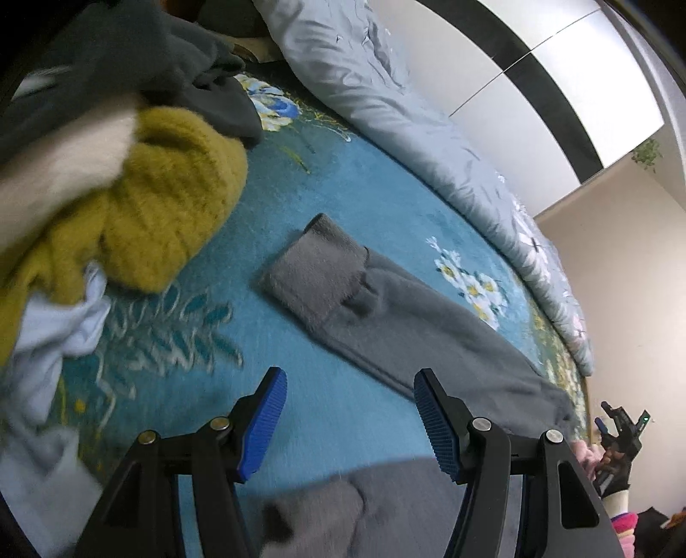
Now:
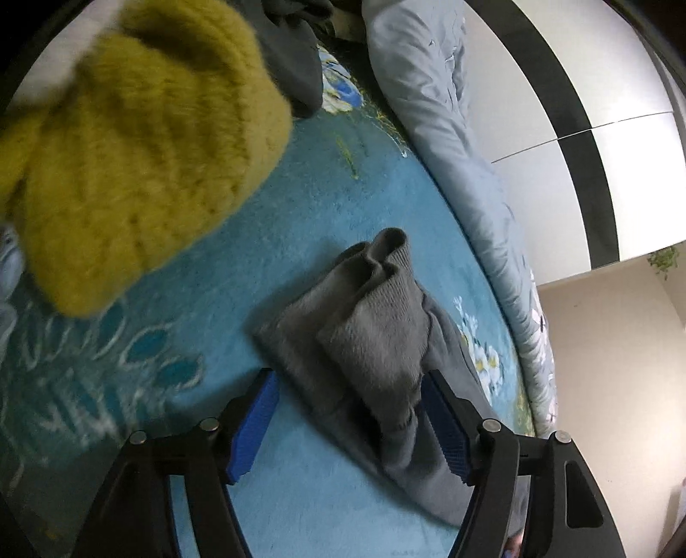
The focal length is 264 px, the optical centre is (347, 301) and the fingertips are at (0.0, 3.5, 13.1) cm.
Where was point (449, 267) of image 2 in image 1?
[417, 216]
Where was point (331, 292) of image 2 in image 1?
[301, 246]
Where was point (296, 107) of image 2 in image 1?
[245, 141]
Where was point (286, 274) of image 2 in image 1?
[272, 247]
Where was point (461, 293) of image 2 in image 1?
[434, 234]
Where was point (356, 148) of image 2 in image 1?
[303, 151]
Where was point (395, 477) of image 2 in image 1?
[401, 379]
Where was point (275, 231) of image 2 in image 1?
[257, 224]
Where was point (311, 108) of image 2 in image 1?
[255, 138]
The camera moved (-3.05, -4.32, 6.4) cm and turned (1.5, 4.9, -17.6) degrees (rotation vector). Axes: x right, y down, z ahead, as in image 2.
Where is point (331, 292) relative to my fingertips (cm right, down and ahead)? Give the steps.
Same point in image 1: (301, 246)
Lens distortion: small
With the camera's turn undone = (301, 246) rotated by (-1.5, -4.9, 17.6) degrees = (296, 237)
Shift in y = 237 - 292 = -55 px
Pixels from centre = 237 - 301 = -64 px
Depth = (focal length * move down - pixels from centre * move ahead) / shift = (264 * (-4.32) - (-64) * 6.4) / (-55) = (-1140.48 - (-409.6)) / (-55) = -730.88 / (-55) = 13.3 cm
Right of the camera = (x - centre x) * depth / focal length = (331 - 347) * 13.3 / 264 = -0.8 cm
Down from the camera = (y - centre y) * depth / focal length = (292 - 301) * 13.3 / 264 = -0.5 cm
Offset = (right, down, depth) - fingertips = (-0.8, -0.5, 13.3) - (0.0, 3.5, 13.1) = (-0.8, -4.0, 0.2) cm
Is that point where the fingertips would close? no
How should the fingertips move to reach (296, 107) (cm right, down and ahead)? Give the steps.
Same point in image 1: (245, 141)
Lens distortion: too large to triangulate
Depth by eye ≈ 14.6 cm
Right of the camera ≈ -3.6 cm
Down from the camera ≈ -13.6 cm
Offset = (right, down, depth) - fingertips = (-3.6, -13.6, 14.6) - (0.0, 3.5, 13.1) = (-3.6, -17.1, 1.5) cm
Is that point where the fingertips would close? no
